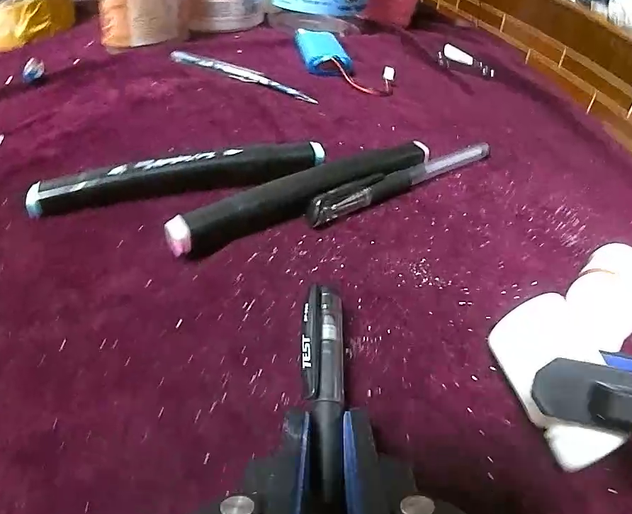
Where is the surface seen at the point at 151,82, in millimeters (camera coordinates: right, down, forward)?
(-116, -127, 281)

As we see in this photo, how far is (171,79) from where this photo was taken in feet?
0.937

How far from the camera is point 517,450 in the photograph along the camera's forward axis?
0.128 m

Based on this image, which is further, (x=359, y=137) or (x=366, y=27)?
(x=366, y=27)

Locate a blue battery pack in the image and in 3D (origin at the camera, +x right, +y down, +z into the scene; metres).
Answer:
(325, 54), at (0.006, -0.154, 0.306)

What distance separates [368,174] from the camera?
8.26 inches

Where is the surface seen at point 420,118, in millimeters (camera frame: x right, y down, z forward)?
(71, -97, 286)

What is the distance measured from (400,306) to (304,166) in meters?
0.086

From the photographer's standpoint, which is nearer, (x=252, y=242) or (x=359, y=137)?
(x=252, y=242)

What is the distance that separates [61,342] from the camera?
135mm

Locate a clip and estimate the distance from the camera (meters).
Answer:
(463, 61), 0.384 meters

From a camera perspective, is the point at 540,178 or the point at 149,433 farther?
the point at 540,178

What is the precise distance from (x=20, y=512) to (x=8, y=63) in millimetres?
406

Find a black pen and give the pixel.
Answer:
(323, 341)

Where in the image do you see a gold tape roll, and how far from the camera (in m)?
(31, 15), 0.339 m

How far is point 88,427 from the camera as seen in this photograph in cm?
11.6

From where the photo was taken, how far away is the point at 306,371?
0.442 feet

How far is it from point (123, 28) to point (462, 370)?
13.85 inches

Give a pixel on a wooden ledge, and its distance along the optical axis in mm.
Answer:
(594, 57), 738 mm

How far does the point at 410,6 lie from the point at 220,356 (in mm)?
443

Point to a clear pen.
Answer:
(396, 185)

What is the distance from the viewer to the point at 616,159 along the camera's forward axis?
12.09 inches

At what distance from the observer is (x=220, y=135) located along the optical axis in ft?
0.777
